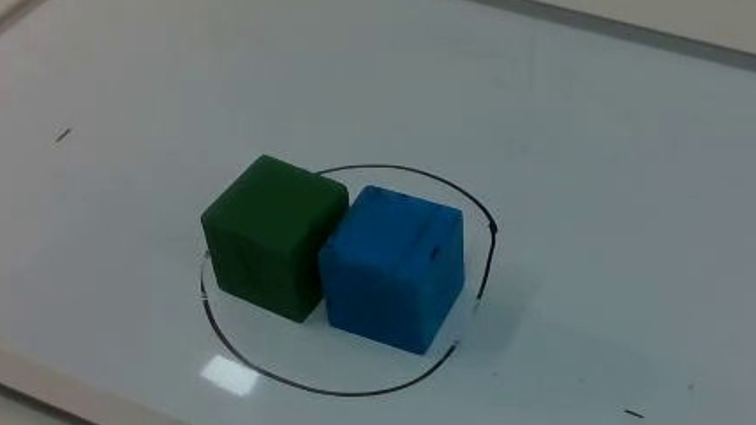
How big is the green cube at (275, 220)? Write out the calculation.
Physical size ≈ 6.6 cm
Opposite edges: (245, 299), (296, 168)
Size in pixels = sqrt((296 - 245)^2 + (299 - 168)^2) = 141 px
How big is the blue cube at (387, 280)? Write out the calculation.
Physical size ≈ 6.5 cm
Opposite edges: (370, 336), (413, 199)
Size in pixels = sqrt((413 - 370)^2 + (336 - 199)^2) = 144 px
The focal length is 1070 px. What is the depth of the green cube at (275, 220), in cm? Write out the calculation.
Distance = focal length * physical size / size in pixels = 1070 * 6.6 / 141 = 50.1 cm
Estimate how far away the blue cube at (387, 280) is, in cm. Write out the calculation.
Distance = focal length * physical size / size in pixels = 1070 * 6.5 / 144 = 48.3 cm
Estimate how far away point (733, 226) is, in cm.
54.5
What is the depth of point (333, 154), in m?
0.590
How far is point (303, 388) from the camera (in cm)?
48.2
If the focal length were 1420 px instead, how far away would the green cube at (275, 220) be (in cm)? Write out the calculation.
Distance = focal length * physical size / size in pixels = 1420 * 6.6 / 141 = 66.5 cm
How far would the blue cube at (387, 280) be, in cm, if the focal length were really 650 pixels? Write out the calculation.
Distance = focal length * physical size / size in pixels = 650 * 6.5 / 144 = 29.3 cm
